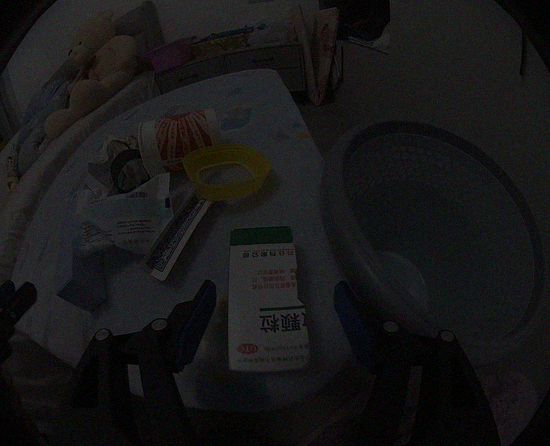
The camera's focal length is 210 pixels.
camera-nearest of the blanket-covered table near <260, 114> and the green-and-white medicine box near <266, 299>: the green-and-white medicine box
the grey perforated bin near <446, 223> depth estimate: 0.249 m
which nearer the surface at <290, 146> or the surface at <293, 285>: the surface at <293, 285>
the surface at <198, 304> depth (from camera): 0.087 m
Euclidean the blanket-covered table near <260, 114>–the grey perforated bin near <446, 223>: 0.330 m
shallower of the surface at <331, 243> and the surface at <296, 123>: the surface at <331, 243>
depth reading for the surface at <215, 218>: 0.169 m
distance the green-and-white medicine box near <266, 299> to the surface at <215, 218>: 0.095 m
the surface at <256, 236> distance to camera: 0.118 m
